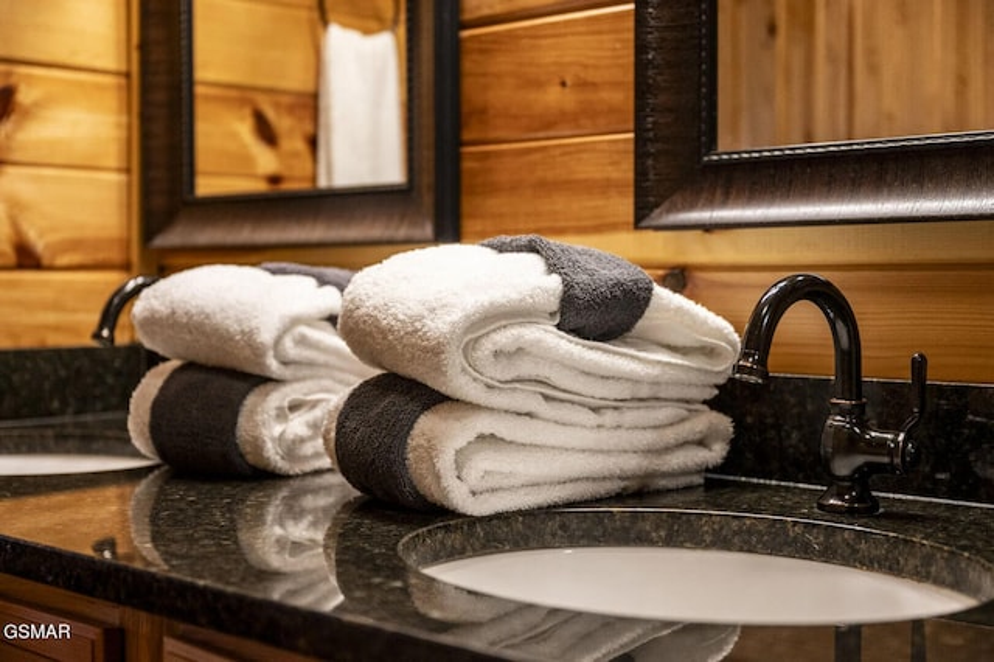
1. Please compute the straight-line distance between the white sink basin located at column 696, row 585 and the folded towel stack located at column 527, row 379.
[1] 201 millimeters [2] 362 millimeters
1
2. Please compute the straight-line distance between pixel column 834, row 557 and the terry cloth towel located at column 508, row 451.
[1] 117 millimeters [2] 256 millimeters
2
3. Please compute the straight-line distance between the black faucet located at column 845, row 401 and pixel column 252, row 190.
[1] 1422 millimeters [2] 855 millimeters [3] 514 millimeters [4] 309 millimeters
2
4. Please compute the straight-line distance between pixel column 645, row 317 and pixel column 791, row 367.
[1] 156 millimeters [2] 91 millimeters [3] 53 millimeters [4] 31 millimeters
1
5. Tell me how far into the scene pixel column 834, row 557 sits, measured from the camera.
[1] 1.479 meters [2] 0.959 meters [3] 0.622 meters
1
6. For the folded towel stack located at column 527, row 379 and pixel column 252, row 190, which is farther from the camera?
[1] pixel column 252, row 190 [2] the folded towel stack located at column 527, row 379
1
